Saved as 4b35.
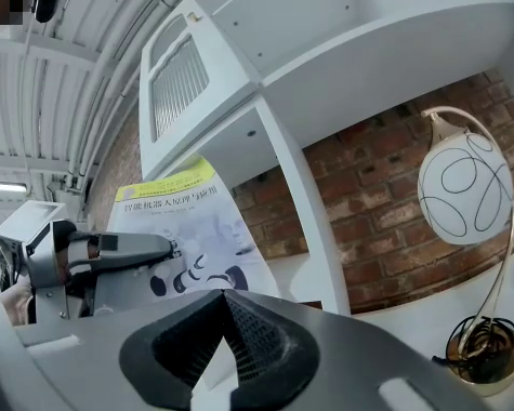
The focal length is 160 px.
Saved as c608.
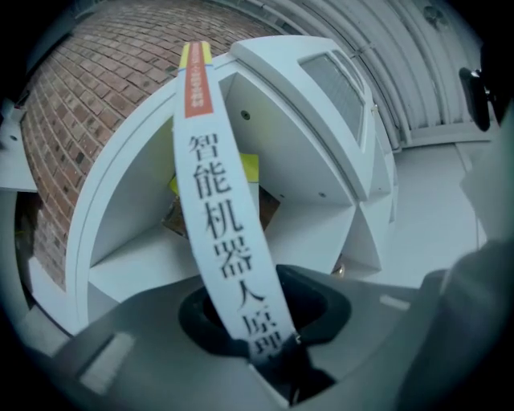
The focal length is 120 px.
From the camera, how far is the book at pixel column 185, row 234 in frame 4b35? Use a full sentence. The book at pixel column 185, row 234 in frame 4b35 has a depth from the camera of 18.8 cm.
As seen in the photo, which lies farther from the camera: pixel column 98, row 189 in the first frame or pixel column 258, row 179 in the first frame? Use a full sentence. Depth comparison of pixel column 98, row 189 in the first frame and pixel column 258, row 179 in the first frame: the farther is pixel column 98, row 189 in the first frame.
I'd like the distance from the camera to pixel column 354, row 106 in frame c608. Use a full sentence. Pixel column 354, row 106 in frame c608 appears at a camera distance of 19.2 cm.
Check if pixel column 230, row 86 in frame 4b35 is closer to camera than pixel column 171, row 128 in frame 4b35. Yes
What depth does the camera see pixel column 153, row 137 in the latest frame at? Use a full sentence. The z-distance from the camera to pixel column 153, row 137 in the latest frame is 6.6 cm.
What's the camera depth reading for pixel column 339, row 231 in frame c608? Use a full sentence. The z-distance from the camera to pixel column 339, row 231 in frame c608 is 18.3 cm.
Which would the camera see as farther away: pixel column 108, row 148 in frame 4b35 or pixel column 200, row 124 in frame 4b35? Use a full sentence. Measured from the camera, the farther of pixel column 108, row 148 in frame 4b35 and pixel column 200, row 124 in frame 4b35 is pixel column 108, row 148 in frame 4b35.
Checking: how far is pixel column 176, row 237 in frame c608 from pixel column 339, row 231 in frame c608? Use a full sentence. Pixel column 176, row 237 in frame c608 and pixel column 339, row 231 in frame c608 are 33.5 cm apart.
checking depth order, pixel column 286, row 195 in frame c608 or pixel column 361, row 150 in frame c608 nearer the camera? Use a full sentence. Comparing how far pixel column 286, row 195 in frame c608 and pixel column 361, row 150 in frame c608 are from the camera, the nearer is pixel column 361, row 150 in frame c608.
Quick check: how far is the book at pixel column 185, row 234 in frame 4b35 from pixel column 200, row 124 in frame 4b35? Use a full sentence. The direct distance between the book at pixel column 185, row 234 in frame 4b35 and pixel column 200, row 124 in frame 4b35 works out to 16.5 cm.
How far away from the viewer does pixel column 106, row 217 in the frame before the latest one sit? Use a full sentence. From the lens, pixel column 106, row 217 in the frame before the latest one is about 138.1 cm away.
